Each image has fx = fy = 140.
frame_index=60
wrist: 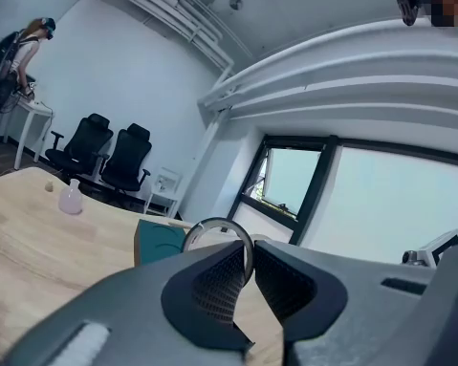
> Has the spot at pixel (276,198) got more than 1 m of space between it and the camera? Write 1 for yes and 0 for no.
1
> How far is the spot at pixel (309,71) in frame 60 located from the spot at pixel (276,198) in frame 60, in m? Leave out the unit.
1.46
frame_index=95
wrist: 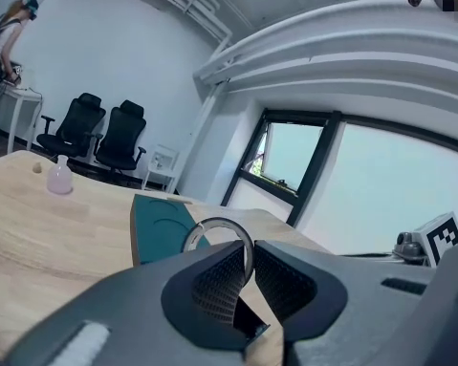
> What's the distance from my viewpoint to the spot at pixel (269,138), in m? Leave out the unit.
1.82
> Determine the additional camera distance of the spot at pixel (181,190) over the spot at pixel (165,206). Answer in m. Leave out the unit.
2.07
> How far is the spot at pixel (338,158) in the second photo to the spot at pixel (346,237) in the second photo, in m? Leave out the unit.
0.68
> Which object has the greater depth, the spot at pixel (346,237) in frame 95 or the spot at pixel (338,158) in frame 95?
spot at pixel (338,158) in frame 95
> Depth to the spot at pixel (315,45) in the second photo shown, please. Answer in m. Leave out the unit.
0.65
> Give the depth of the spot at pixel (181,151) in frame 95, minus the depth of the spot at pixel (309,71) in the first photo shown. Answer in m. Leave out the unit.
1.43
